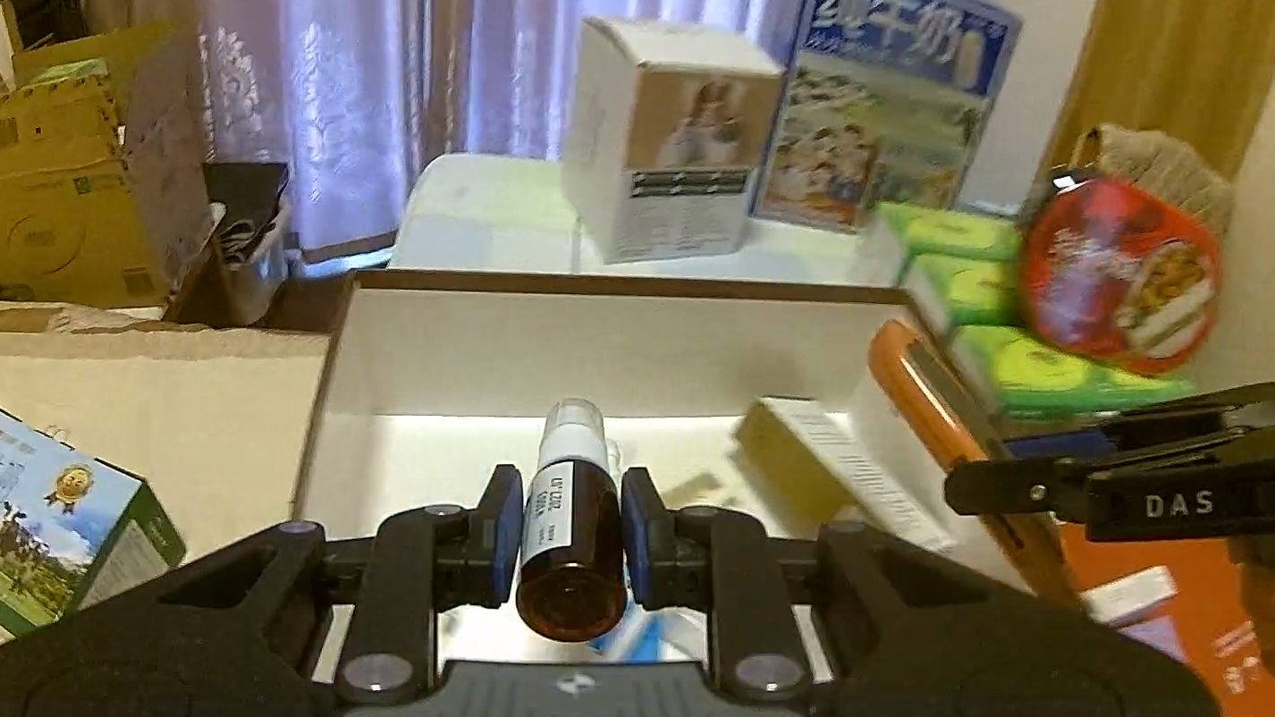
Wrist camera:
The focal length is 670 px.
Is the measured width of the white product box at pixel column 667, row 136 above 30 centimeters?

No

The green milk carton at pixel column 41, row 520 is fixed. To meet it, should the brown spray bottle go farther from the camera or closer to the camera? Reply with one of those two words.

Farther

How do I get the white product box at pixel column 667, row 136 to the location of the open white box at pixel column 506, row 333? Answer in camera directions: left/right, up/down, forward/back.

Left by 11.1 centimeters, down by 15.0 centimeters, back by 12.6 centimeters

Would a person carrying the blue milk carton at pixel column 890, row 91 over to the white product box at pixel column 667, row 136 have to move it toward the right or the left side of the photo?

Left

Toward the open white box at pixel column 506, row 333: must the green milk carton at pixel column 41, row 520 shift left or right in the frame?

Right

